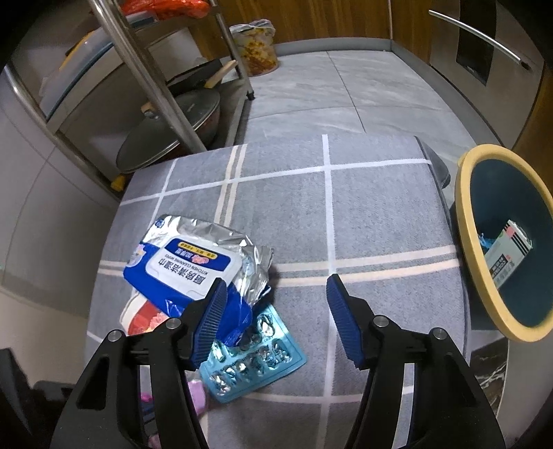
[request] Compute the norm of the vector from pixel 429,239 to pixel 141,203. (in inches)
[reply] 16.0
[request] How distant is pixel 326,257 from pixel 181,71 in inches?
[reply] 47.2
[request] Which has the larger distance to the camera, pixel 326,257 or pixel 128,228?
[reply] pixel 128,228
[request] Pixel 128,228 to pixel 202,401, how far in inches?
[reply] 11.0
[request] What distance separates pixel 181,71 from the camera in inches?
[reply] 32.2
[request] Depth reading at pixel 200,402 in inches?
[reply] 6.0
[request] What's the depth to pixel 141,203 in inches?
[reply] 12.0
